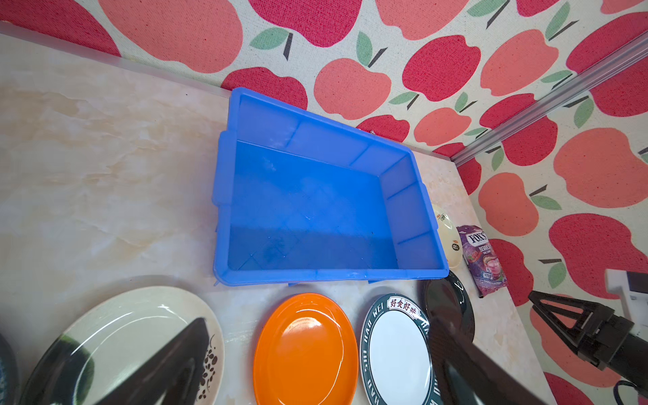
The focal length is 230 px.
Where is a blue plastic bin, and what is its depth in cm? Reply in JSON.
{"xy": [320, 197], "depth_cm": 42.4}
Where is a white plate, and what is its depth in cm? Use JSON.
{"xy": [449, 234], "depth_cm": 57.7}
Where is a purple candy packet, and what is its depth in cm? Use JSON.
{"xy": [480, 256], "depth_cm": 57.0}
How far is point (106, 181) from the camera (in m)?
0.278
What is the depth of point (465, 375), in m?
0.072
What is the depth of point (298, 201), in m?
0.397
